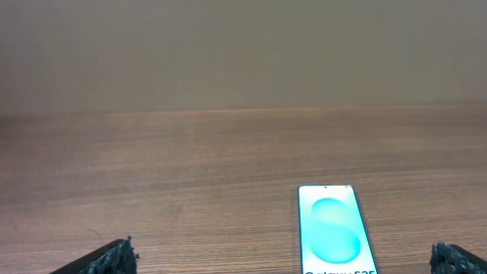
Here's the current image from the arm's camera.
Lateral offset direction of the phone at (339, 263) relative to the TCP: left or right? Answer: right
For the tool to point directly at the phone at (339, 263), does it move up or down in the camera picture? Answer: down
